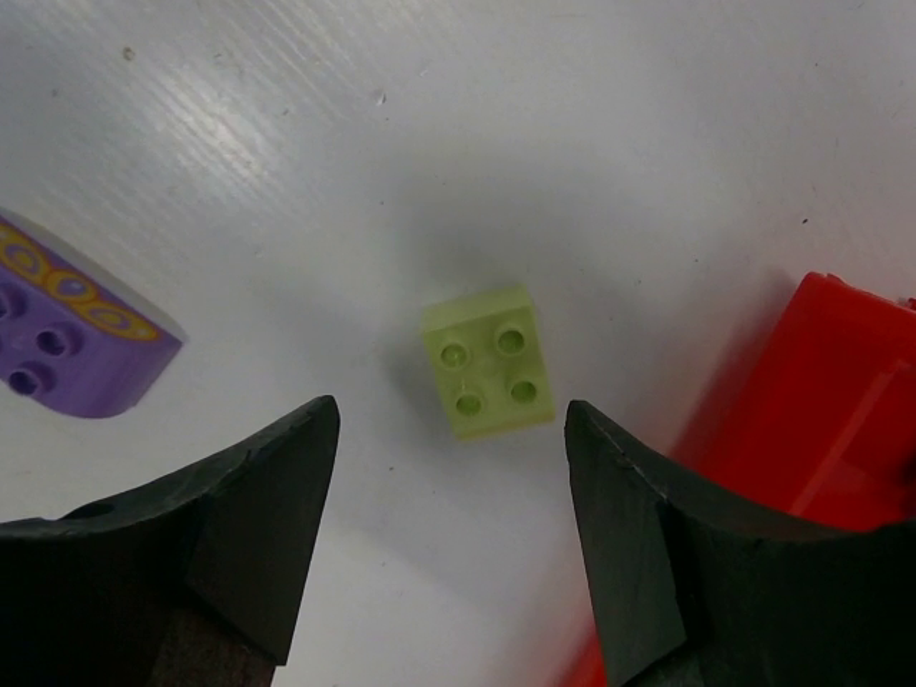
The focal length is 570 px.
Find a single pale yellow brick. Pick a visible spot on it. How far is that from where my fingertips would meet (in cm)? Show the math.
Where the fingertips would meet: pixel (449, 410), depth ≈ 14.9 cm
Single pale yellow brick: pixel (487, 359), depth ≈ 16.0 cm
Ahead = object depth - fingertip depth = 16.0 - 14.9 = 1.1 cm
Right of the fingertips ≈ 1.0 cm
Down from the fingertips ≈ -1.3 cm
Total distance = √(ahead² + right² + down²) = √(1.1² + 1.0² + (-1.3)²) = 2.0 cm
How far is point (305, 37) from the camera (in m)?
0.134
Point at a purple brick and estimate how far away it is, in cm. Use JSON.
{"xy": [65, 351], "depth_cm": 15.2}
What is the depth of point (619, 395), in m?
0.180
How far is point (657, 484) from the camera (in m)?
0.088
